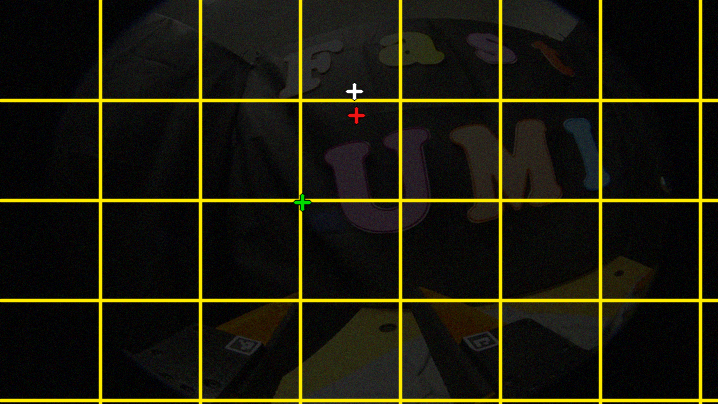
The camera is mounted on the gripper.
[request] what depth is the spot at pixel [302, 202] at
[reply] Relative to the camera, the spot at pixel [302, 202] sits at a depth of 66.6 cm.
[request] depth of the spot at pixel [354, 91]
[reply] In this image, the depth of the spot at pixel [354, 91] is roughly 64.2 cm.
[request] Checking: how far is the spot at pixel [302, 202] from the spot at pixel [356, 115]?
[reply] As the crow flies, the spot at pixel [302, 202] to the spot at pixel [356, 115] is 36.5 cm.
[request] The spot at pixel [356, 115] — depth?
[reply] The photo places the spot at pixel [356, 115] at a depth of 62.6 cm.
